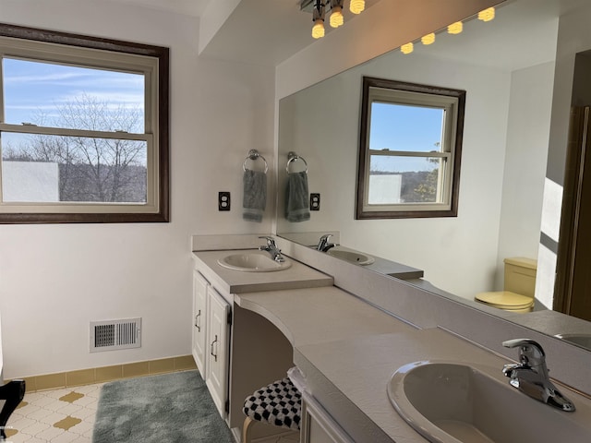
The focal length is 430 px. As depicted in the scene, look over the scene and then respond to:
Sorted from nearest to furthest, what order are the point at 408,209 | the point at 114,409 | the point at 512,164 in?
1. the point at 512,164
2. the point at 408,209
3. the point at 114,409

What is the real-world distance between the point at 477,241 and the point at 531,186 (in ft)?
0.92

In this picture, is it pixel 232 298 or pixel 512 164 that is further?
pixel 232 298

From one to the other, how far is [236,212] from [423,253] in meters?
1.61

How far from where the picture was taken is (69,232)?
2594mm

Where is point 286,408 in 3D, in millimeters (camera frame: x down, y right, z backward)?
(697, -33, -1596)

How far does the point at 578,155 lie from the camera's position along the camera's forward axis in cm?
106

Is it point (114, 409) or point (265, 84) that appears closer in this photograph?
point (114, 409)

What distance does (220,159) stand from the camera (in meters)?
2.87

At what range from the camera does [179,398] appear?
8.30 ft

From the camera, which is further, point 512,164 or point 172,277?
point 172,277

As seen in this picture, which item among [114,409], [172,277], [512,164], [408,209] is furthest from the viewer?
[172,277]

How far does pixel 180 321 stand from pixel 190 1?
6.61 ft

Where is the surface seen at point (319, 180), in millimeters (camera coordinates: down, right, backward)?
(-230, 137, -2396)

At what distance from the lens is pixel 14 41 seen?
7.86 ft

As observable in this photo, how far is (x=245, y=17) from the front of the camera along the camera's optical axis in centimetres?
208

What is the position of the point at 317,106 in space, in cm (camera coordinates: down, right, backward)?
(-65, 12, -242)

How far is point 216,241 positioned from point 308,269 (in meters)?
0.80

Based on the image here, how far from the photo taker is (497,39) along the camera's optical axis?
4.33 ft

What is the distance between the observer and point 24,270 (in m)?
2.52

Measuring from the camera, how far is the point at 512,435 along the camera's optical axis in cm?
101

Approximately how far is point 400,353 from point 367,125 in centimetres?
109

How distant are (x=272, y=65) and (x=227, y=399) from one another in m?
2.12
